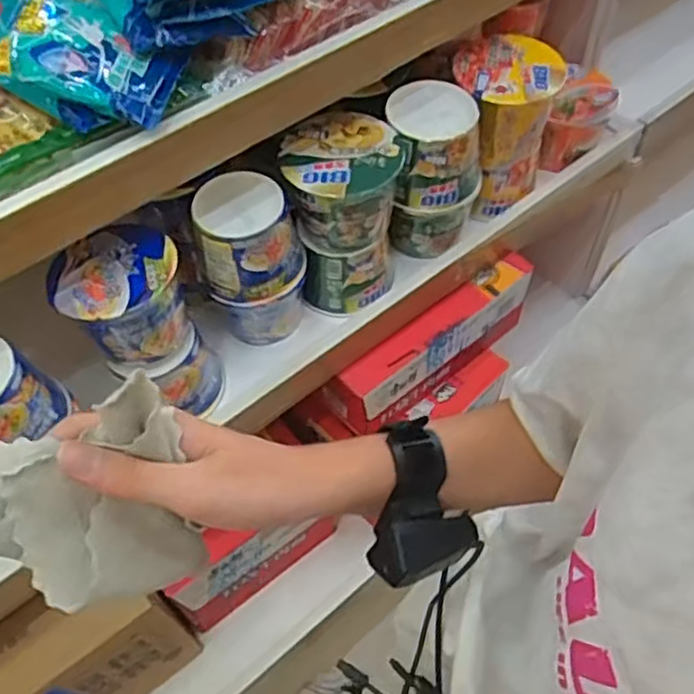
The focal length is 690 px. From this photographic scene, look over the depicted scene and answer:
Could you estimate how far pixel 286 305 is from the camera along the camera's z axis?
0.907m

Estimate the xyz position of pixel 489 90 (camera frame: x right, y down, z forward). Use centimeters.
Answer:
(17.8, -32.2, 85.6)

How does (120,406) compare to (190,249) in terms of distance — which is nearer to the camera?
(120,406)

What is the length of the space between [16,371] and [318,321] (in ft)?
1.288

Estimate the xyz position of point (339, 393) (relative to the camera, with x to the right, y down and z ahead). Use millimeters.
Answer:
(-9, 64, 968)

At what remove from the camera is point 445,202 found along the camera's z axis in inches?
35.06

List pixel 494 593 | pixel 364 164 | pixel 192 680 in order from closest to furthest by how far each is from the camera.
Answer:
pixel 494 593 < pixel 364 164 < pixel 192 680

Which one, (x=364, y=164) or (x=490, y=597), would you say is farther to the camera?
(x=364, y=164)

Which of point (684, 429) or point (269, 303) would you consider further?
point (269, 303)

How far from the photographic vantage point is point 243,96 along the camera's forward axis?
70.3 cm

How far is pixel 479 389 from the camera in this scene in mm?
1086

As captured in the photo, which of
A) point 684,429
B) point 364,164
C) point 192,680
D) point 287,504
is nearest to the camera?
point 684,429

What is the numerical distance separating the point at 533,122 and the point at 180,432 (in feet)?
2.344

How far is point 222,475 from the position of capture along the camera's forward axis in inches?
14.27

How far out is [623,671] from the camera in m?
0.285

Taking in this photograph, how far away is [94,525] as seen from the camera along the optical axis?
0.360 metres

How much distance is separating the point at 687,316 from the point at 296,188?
0.596 meters

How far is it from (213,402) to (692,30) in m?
1.174

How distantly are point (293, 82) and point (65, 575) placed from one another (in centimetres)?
54.5

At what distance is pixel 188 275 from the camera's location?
3.013 feet

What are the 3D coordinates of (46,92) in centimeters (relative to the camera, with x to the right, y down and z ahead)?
(-27.6, -23.4, 64.6)

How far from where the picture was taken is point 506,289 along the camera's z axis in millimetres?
999

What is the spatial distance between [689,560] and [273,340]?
0.730m
